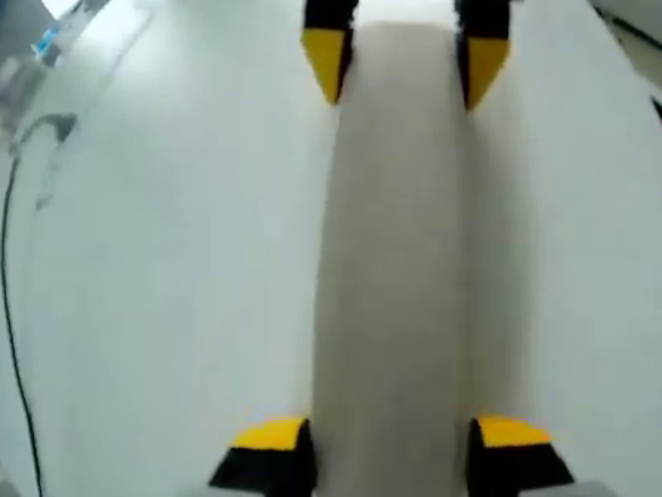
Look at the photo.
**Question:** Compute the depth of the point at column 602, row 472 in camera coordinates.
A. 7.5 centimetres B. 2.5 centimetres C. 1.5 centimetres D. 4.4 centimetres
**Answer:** A

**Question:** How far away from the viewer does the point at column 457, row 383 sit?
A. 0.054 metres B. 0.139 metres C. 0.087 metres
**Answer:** C

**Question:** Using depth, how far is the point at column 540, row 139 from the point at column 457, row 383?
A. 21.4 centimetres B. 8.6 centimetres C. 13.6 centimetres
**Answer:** C

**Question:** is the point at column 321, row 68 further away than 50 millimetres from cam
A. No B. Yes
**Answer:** B

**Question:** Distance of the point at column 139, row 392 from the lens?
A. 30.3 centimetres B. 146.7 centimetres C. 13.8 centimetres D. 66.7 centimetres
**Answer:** C

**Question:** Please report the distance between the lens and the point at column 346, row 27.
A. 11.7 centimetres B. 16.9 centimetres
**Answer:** A

